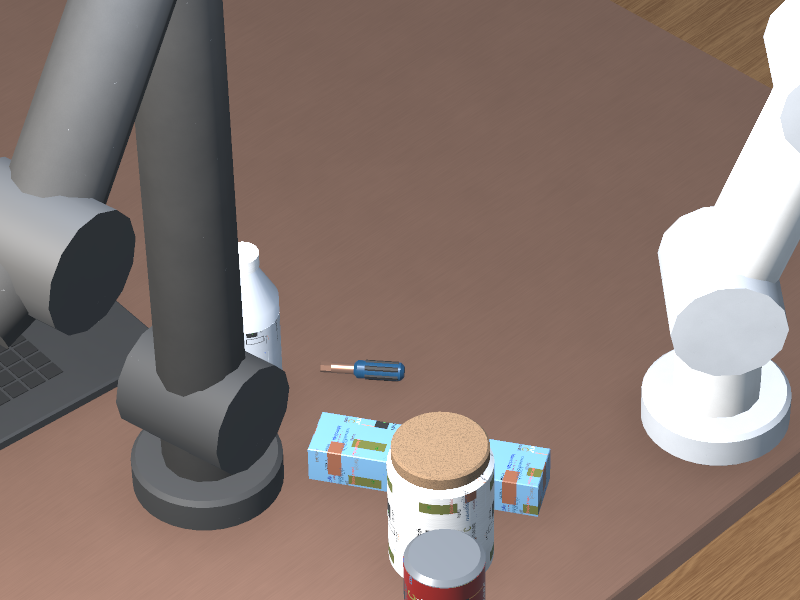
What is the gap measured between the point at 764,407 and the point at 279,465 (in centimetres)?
42.5

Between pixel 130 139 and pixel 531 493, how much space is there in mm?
643

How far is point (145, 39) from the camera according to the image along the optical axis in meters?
2.68

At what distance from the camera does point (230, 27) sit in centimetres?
362.8

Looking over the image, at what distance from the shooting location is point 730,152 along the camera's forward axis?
346.7cm

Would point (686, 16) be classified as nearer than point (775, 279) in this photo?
No

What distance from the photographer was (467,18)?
363.4 cm

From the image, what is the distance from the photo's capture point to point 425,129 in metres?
3.50

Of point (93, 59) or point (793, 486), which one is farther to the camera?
point (793, 486)

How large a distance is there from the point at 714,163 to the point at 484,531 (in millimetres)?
599

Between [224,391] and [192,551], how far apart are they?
15.4 cm

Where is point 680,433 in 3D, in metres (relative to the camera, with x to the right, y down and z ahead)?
(0.242, 0.115, 3.126)

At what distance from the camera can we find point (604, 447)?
316.0 centimetres

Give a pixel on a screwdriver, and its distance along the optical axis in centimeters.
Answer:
[367,369], 321.8 centimeters

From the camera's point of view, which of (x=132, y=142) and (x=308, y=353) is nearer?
(x=308, y=353)

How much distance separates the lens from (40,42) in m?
3.61

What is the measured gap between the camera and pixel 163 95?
9.215 ft

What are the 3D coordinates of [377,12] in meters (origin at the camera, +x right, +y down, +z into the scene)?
(-0.023, -0.289, 3.643)
